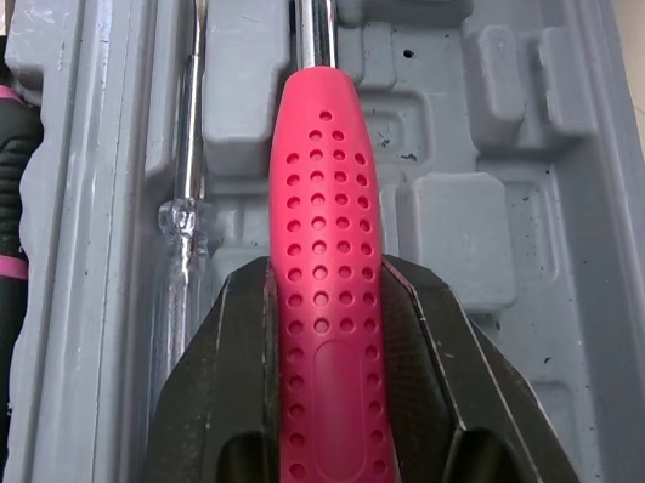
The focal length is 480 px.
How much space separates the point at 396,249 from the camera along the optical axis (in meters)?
0.102

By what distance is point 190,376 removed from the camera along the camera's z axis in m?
0.062

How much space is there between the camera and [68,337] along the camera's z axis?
91mm

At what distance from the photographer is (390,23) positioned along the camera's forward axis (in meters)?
0.116

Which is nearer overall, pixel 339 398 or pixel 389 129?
pixel 339 398

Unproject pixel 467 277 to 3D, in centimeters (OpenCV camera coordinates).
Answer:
(2.9, 0.7, 9.6)

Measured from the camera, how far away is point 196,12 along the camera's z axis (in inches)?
4.45

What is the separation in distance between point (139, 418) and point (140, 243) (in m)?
0.035

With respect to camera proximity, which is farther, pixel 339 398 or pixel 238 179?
pixel 238 179

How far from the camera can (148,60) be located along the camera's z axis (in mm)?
107

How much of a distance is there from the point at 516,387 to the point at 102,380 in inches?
2.92

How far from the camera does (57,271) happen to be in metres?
0.095

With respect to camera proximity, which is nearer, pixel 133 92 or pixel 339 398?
pixel 339 398

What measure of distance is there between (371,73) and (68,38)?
0.071 metres

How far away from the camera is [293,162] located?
0.327 feet

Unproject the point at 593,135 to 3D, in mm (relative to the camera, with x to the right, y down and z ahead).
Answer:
(62, -24, 109)

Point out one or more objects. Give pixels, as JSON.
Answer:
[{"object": "thin clear screwdriver", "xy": [181, 188]}]

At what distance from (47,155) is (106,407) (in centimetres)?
5.5
